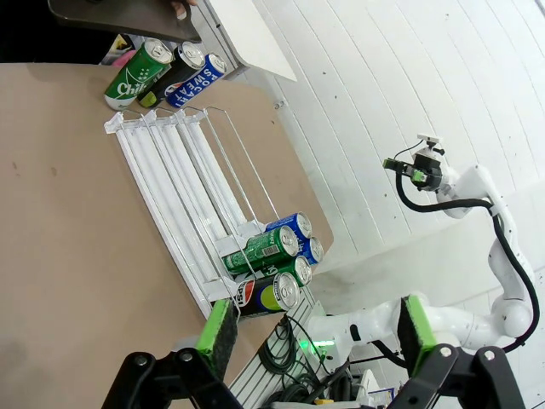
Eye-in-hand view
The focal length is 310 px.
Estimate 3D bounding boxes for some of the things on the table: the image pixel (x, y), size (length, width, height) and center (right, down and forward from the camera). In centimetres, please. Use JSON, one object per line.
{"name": "white can rack", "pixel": [192, 205], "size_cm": [35.5, 27.1, 4.8], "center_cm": [-12.2, -3.1, 55.1]}

